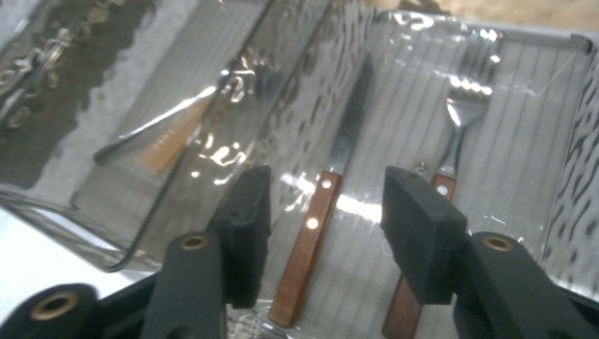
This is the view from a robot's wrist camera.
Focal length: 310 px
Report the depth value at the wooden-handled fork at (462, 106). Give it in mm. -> 211mm.
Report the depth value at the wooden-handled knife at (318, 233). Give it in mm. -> 198mm.
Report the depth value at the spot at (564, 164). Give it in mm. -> 181mm.
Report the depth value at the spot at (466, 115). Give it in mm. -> 208mm.
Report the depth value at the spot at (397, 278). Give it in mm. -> 182mm.
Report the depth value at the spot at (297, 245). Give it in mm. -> 198mm.
